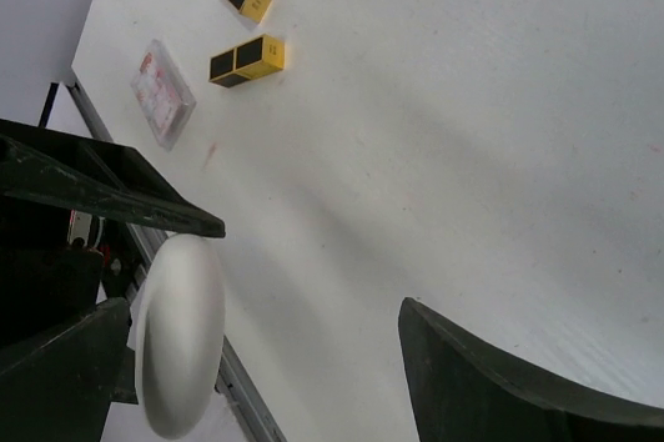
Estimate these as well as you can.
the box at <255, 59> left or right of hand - left
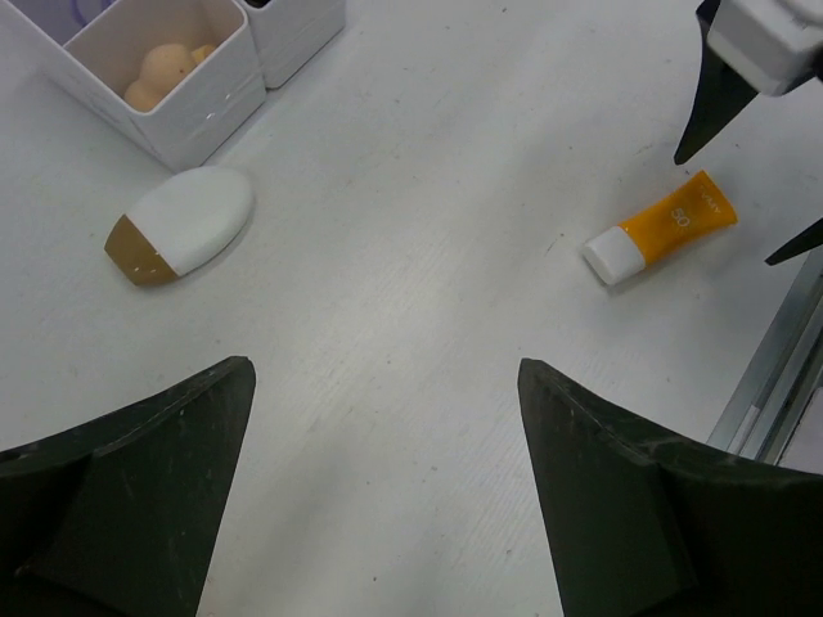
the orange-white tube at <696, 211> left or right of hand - right
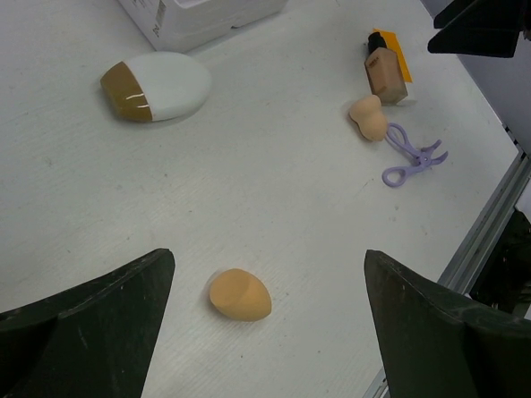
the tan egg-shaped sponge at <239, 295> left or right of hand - left
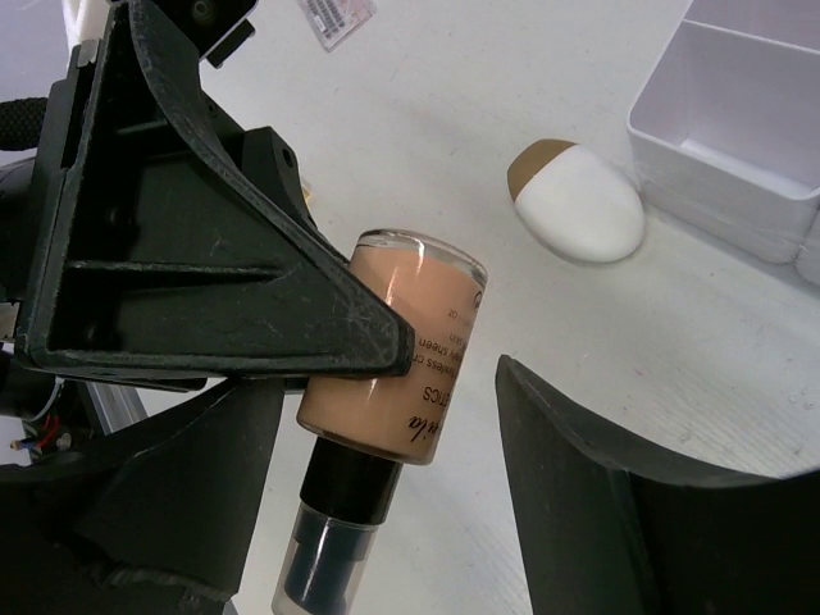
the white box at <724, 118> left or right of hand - right
